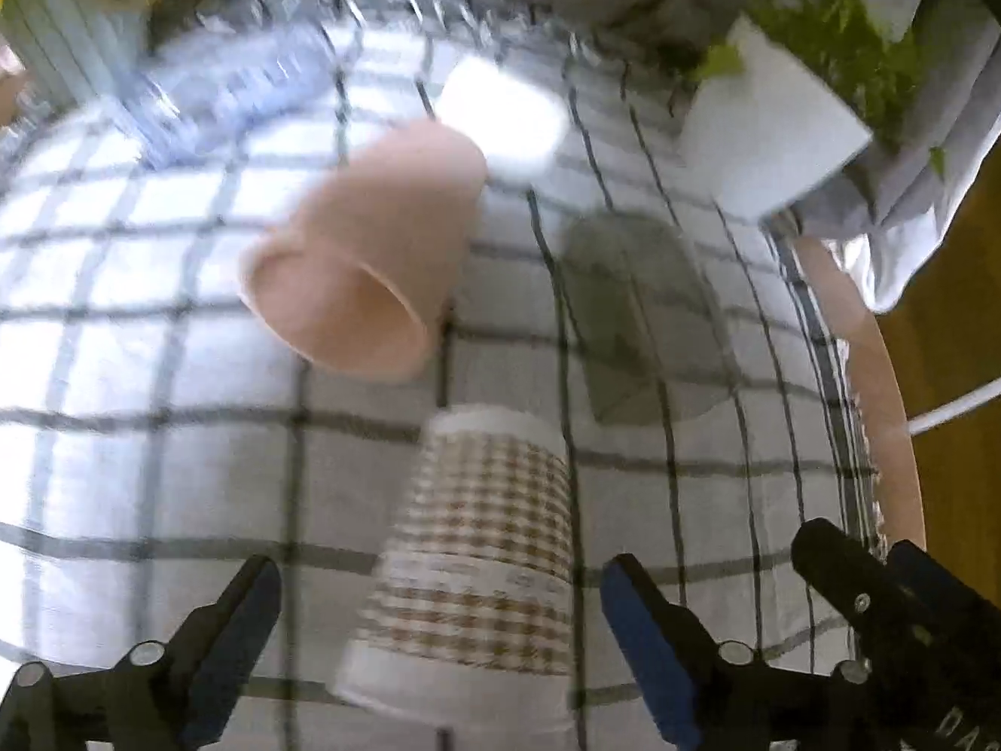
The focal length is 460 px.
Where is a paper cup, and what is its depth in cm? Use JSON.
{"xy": [465, 633], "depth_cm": 10.7}
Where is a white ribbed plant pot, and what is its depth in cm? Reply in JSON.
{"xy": [766, 133], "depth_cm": 22.4}
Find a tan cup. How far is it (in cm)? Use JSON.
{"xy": [352, 283], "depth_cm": 18.6}
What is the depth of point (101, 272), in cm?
17.6
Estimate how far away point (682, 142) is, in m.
0.31
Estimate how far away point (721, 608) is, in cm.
19.2
